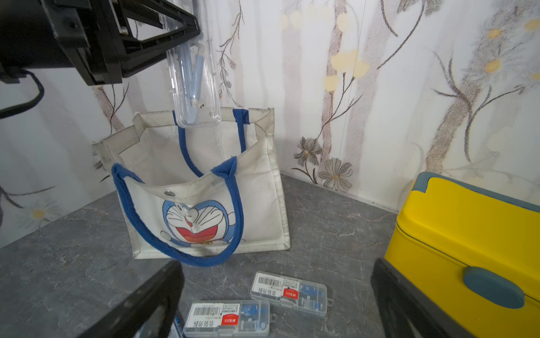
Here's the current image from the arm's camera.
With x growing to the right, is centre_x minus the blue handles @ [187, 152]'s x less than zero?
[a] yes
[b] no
b
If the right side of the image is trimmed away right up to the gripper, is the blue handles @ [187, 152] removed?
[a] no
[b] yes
a
